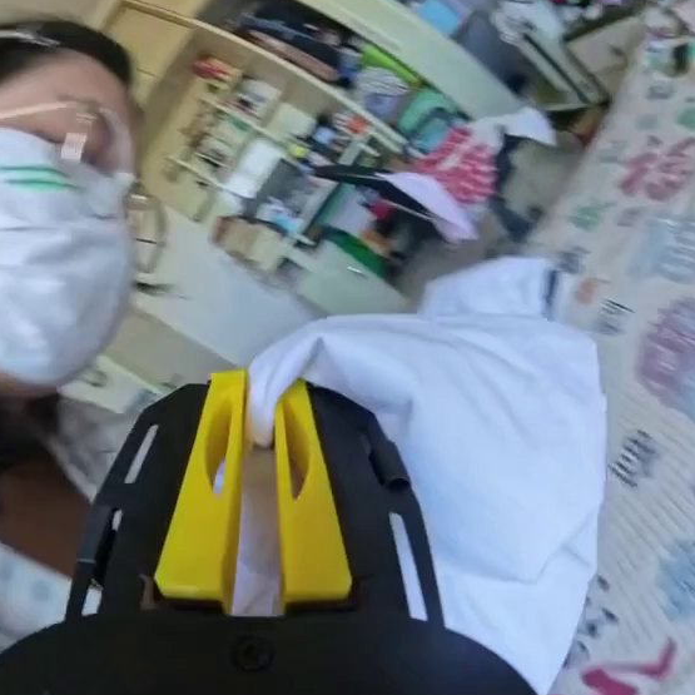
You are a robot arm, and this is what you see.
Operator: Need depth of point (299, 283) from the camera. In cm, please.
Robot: 208.2
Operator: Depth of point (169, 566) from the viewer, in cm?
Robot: 5.2
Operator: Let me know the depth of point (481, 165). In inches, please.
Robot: 36.9
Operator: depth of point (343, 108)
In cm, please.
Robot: 175.2
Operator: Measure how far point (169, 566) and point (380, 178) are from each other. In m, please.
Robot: 1.159
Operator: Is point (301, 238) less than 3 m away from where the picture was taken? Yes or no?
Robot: Yes.
